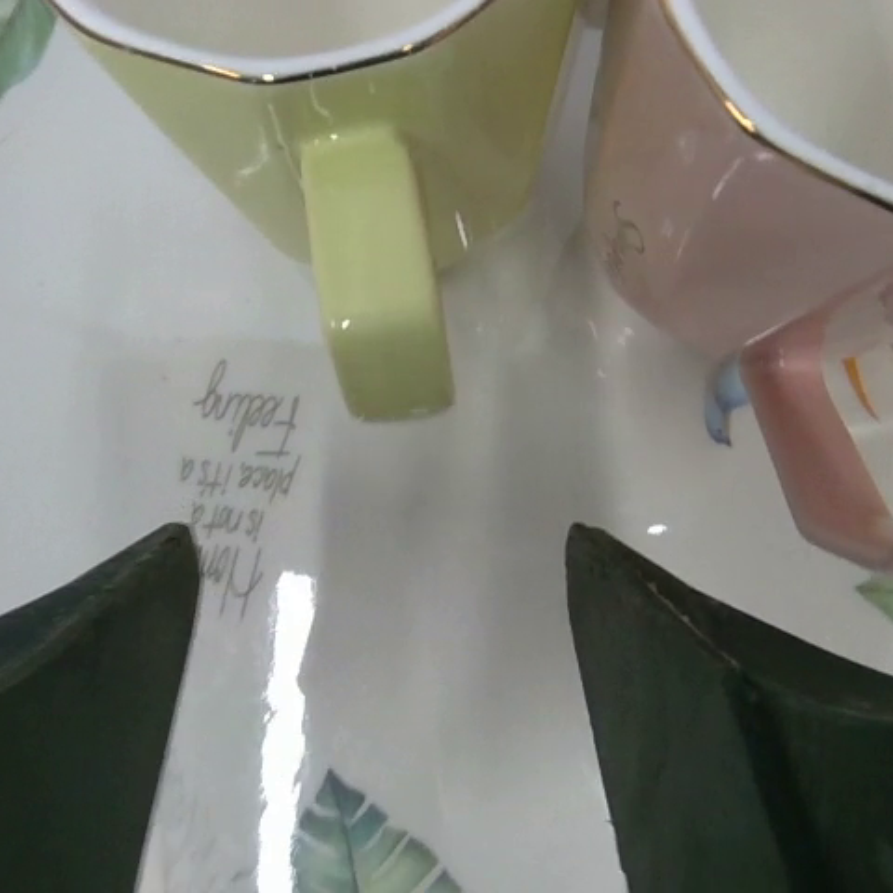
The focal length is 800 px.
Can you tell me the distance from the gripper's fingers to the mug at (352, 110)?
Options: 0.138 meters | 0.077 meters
0.077 meters
